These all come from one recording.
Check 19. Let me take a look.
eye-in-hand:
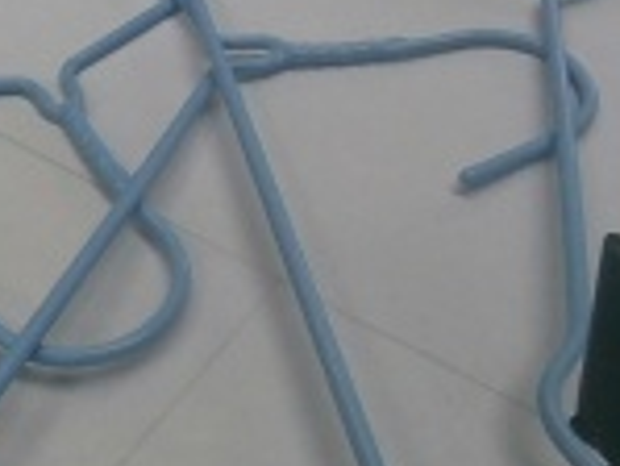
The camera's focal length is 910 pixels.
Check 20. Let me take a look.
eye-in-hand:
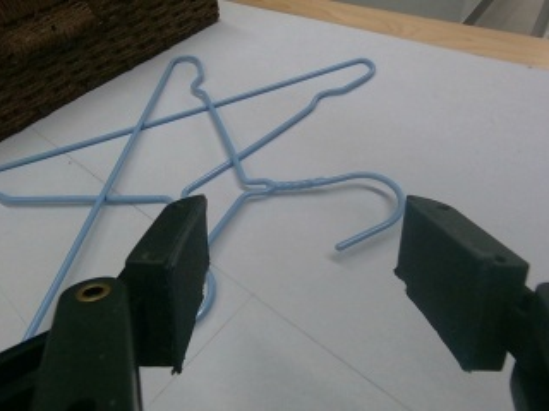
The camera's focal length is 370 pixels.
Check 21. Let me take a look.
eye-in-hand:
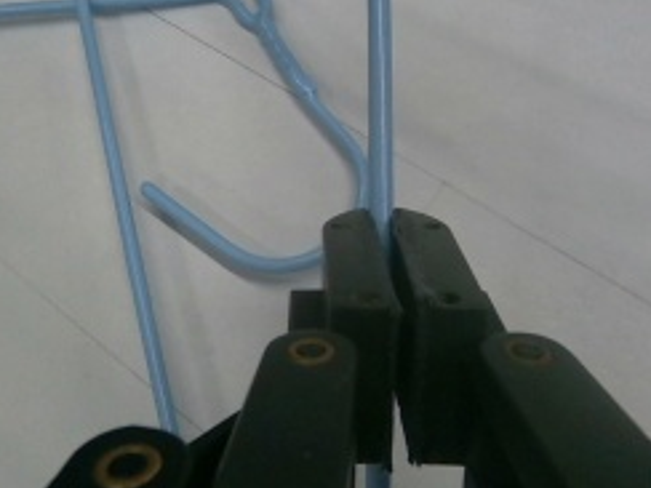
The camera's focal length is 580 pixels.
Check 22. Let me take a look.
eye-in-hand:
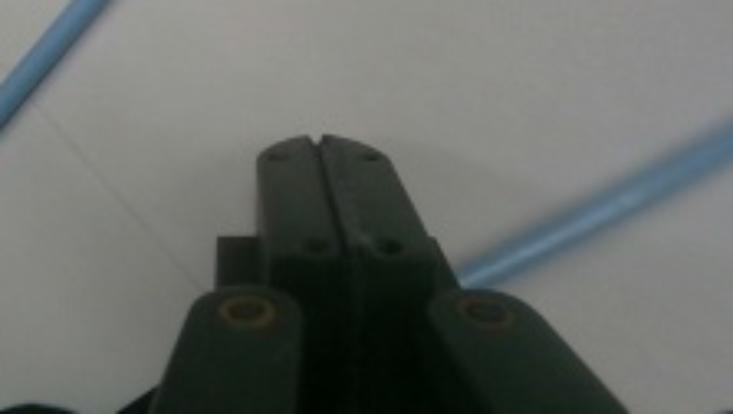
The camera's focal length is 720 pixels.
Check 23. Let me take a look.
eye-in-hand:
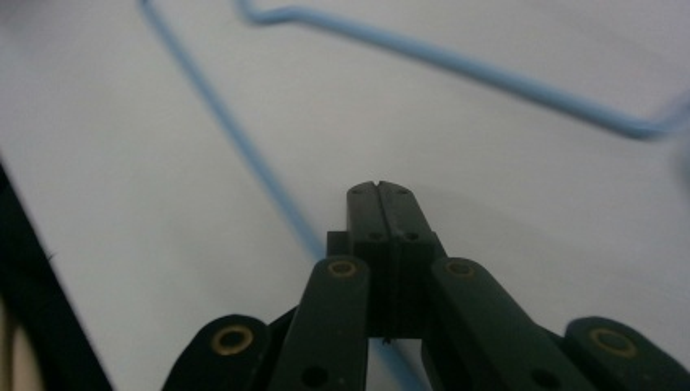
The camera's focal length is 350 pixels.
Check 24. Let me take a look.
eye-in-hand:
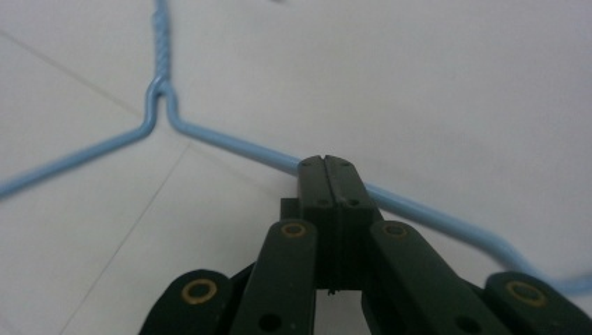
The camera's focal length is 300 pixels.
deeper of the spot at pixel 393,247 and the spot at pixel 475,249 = the spot at pixel 475,249
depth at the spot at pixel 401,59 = 124 mm
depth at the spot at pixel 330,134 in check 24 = 120 mm
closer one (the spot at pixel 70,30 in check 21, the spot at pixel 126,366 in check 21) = the spot at pixel 126,366 in check 21
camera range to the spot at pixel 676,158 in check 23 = 94 mm
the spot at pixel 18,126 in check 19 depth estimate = 236 mm
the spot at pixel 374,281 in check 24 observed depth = 68 mm
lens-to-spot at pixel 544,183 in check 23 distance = 102 mm
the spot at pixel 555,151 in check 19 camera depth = 237 mm
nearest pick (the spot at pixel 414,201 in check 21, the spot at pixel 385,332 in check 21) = the spot at pixel 385,332 in check 21
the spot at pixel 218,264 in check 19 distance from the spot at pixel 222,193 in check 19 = 22 mm
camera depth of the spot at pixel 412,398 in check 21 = 78 mm
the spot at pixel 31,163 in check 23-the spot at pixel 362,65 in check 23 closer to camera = the spot at pixel 362,65 in check 23
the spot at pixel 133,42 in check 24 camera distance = 136 mm
